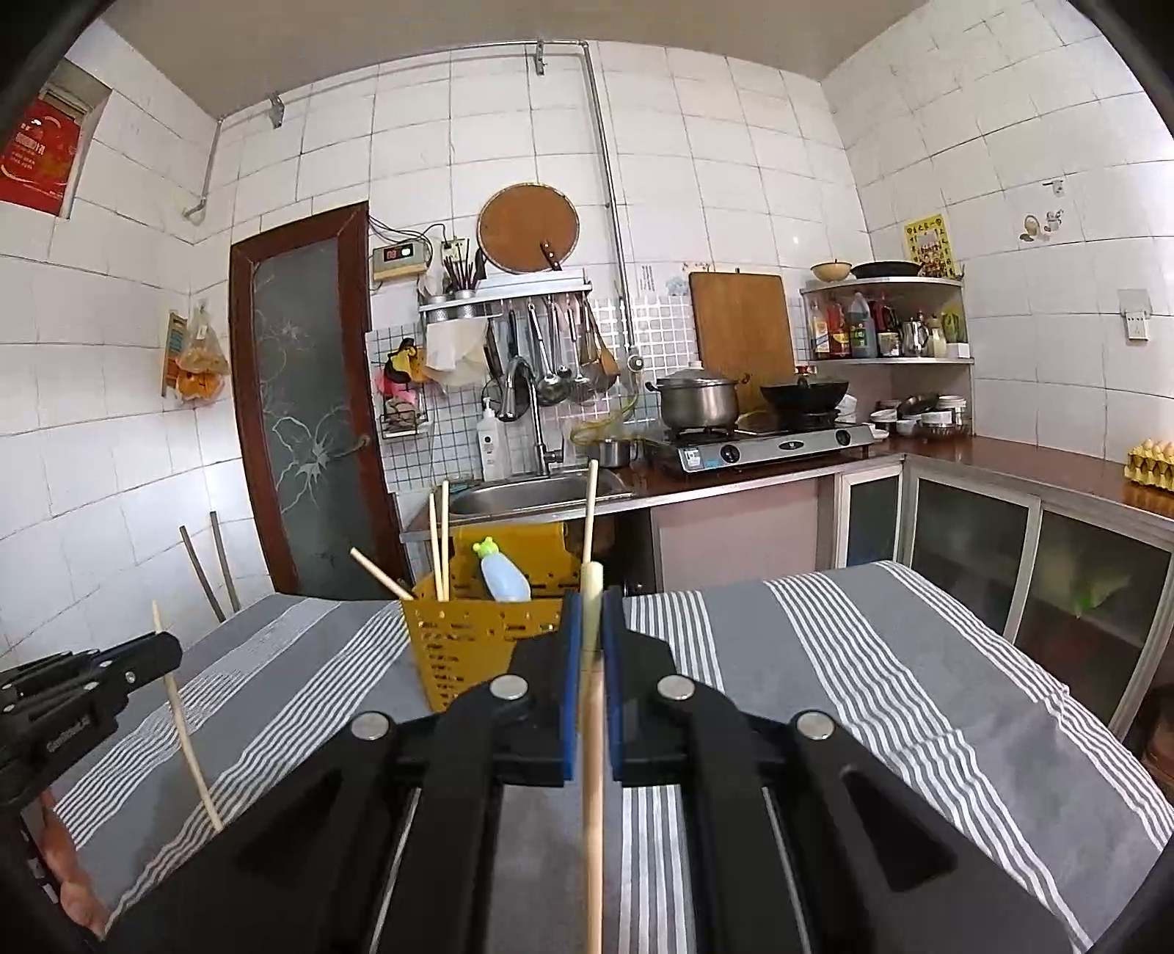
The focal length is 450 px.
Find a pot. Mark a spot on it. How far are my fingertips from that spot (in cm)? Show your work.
Where the fingertips would meet: at (592, 606), depth ≈ 12.9 cm
Pot: at (695, 395), depth ≈ 126.2 cm
Forward = object depth - fingertip depth = 126.2 - 12.9 = 113.3 cm
Right of the fingertips ≈ 30.4 cm
Down from the fingertips ≈ -28.4 cm
Total distance = √(forward² + right² + down²) = √(113.3² + 30.4² + (-28.4)²) = 120.7 cm
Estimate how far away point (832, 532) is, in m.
1.233
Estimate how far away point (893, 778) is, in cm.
4.8
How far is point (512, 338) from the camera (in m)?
1.462
